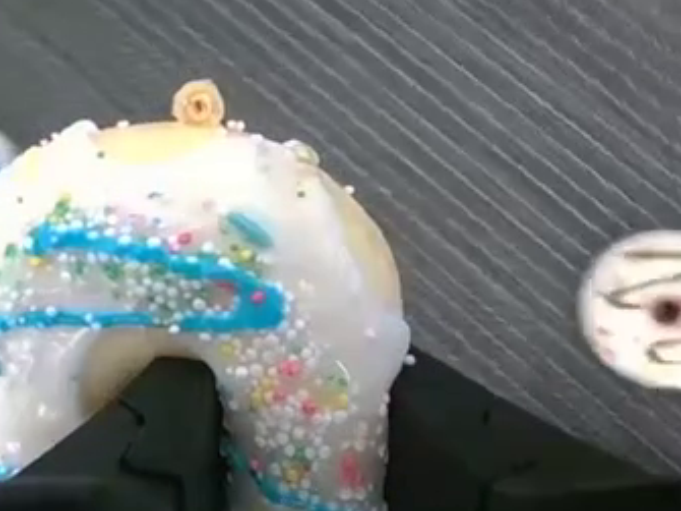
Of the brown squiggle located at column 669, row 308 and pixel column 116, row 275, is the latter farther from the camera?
No.

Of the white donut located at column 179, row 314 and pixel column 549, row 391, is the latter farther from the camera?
Yes.

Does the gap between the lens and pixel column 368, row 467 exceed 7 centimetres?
Yes.

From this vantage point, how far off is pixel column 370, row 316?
Around 8 centimetres.

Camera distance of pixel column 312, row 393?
Around 8 centimetres.

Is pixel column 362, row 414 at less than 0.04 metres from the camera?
No.

